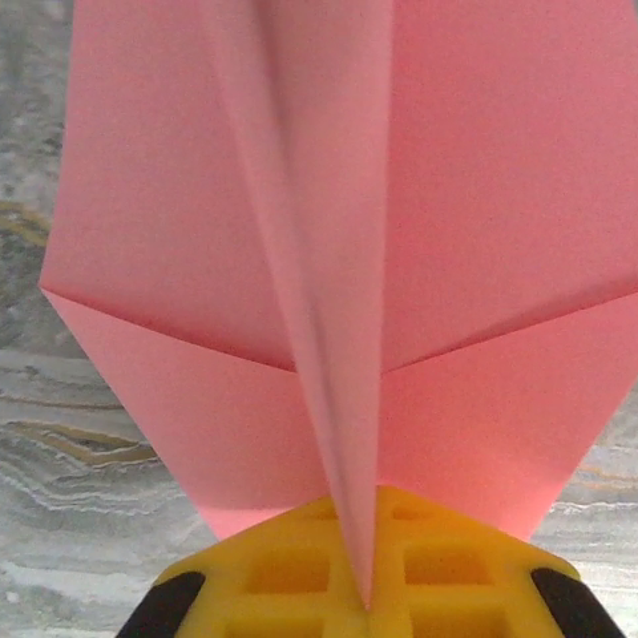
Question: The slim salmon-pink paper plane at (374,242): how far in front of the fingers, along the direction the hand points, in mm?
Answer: 13 millimetres

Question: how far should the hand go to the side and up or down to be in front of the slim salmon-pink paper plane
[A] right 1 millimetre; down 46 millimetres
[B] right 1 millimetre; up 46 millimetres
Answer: B

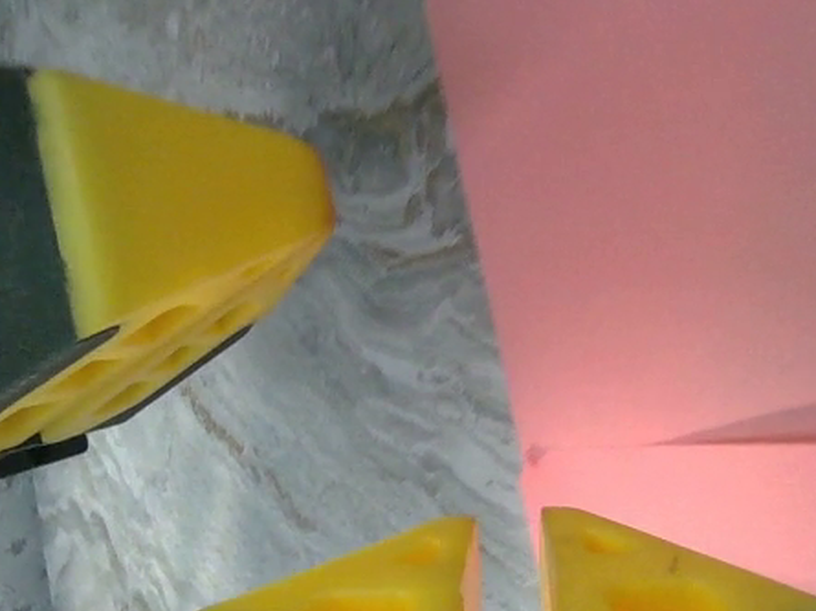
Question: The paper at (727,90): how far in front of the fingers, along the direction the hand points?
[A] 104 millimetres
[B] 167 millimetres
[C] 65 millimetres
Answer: C

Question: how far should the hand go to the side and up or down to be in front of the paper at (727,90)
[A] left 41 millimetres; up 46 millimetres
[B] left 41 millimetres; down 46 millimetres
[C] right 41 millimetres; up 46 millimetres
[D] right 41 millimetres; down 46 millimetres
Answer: C

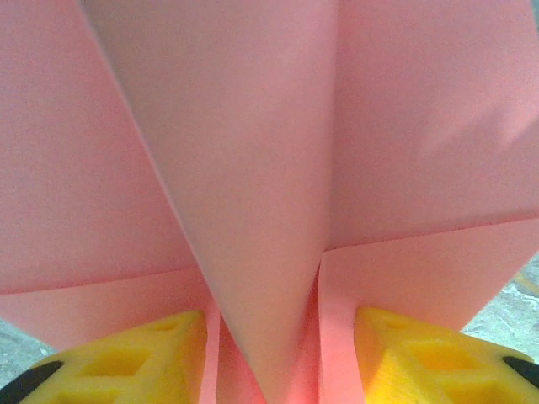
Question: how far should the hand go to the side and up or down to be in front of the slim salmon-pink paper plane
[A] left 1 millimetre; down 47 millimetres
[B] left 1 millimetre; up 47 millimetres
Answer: B

